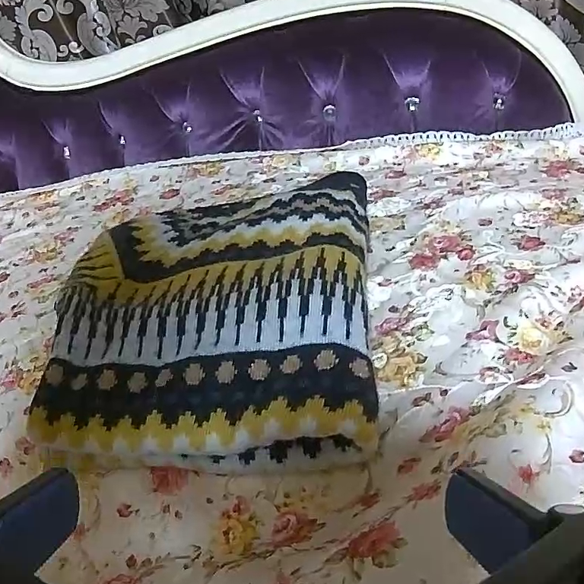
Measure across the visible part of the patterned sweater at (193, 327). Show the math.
True size ≈ 17.7 cm
Endpoints: (53, 335), (369, 319)
Size in the image = √((369 − 53)² + (335 − 319)²) = 316 px
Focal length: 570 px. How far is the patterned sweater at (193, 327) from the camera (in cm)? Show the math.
Depth = focal length × true size ÷ size in the image = 570 × 17.7 ÷ 316 = 31.9 cm
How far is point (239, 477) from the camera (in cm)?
28.2
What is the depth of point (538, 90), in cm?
53.9
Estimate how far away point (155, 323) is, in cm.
31.4
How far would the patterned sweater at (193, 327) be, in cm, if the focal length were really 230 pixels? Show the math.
Depth = focal length × true size ÷ size in the image = 230 × 17.7 ÷ 316 = 12.9 cm
